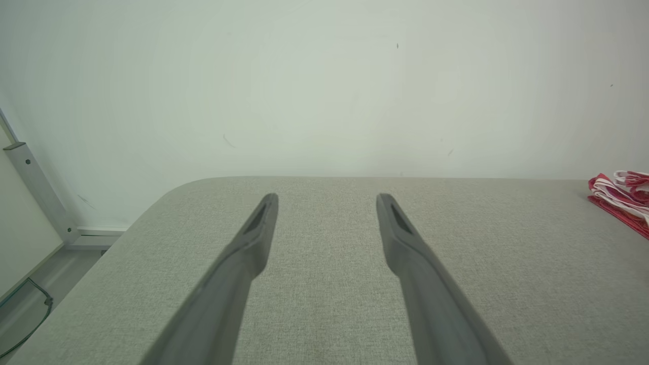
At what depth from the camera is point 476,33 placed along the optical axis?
50.1cm

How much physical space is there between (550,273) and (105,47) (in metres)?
0.82

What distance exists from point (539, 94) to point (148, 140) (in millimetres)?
930

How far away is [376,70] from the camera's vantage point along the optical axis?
52.6 cm

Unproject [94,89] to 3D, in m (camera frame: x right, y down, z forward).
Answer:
(-0.502, -0.188, 0.519)

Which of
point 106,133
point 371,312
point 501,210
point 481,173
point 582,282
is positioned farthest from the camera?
point 481,173

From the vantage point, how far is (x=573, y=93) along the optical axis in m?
0.56

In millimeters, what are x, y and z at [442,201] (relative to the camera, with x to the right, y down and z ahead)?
(189, 41, 393)

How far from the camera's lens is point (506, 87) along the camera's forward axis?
21.82 inches

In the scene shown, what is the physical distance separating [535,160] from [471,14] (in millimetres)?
423

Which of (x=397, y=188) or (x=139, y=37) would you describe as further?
(x=139, y=37)

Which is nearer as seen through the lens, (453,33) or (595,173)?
(453,33)

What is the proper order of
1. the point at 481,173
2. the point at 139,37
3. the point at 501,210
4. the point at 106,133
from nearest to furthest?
the point at 501,210 < the point at 139,37 < the point at 106,133 < the point at 481,173

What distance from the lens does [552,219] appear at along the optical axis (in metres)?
0.36

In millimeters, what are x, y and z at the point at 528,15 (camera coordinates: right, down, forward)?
(422, -332, 488)

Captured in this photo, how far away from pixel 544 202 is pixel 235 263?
0.52m

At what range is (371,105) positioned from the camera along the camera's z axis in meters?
0.56

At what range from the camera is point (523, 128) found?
1.973 ft

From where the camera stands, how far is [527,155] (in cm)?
63.6

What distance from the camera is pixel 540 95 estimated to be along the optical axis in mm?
565

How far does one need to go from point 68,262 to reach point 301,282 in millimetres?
810

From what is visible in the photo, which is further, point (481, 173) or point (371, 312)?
point (481, 173)

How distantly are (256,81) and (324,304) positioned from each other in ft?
1.51
